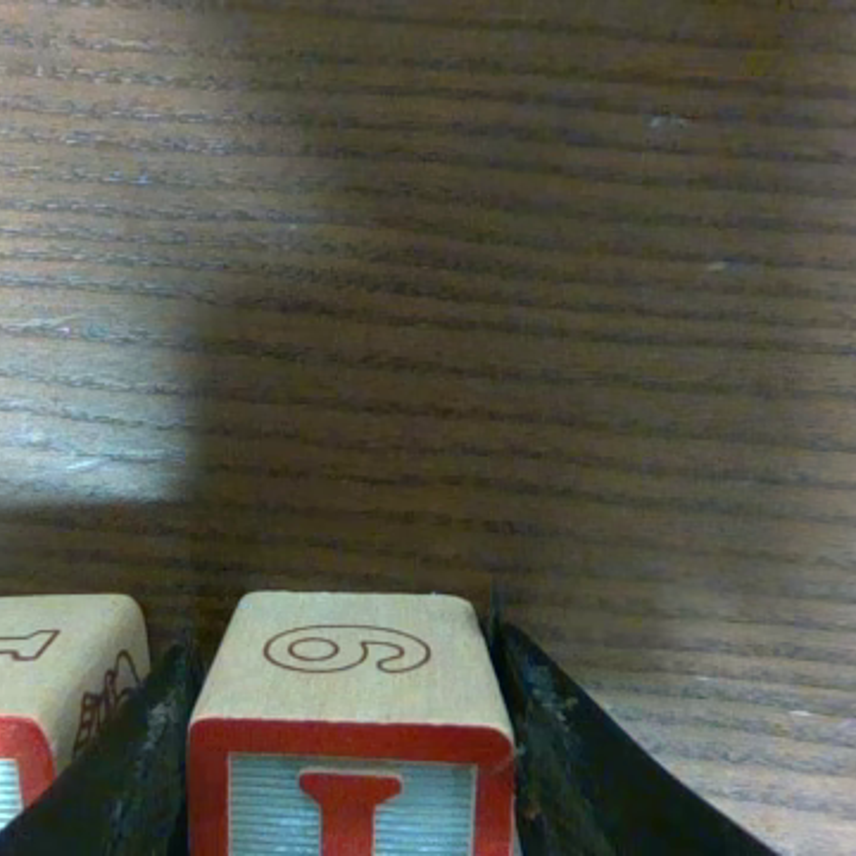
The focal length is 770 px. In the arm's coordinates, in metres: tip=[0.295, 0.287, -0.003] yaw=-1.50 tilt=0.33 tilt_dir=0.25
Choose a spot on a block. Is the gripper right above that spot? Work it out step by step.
Block: at (350, 726)
Where the gripper would land: (328, 708)
Gap right in the image ≈ 0.004 m
Gap up in the image ≈ 0.009 m, after correcting for the viewing angle (in raw pixels, the point is below the landing spot)
Image right, in the arm's axes = (cos(yaw), sin(yaw)) = (cos(-1.50), sin(-1.50)) = (0.071, -0.997)
Image up, in the arm's axes = (-sin(yaw), cos(yaw)) = (0.997, 0.071)
Move = gap right * image right + gap up * image up = 0.004 * (0.071, -0.997) + 0.009 * (0.997, 0.071) = (0.009, -0.003) m
Goal = tip + move = (0.295, 0.287) + (0.009, -0.003) = (0.304, 0.284) m
Distance to move = sqrt(0.009^2 + (-0.003)^2) = 0.009 m
Lined up (within 0.02 m)? 0.009 < 0.02, so yes
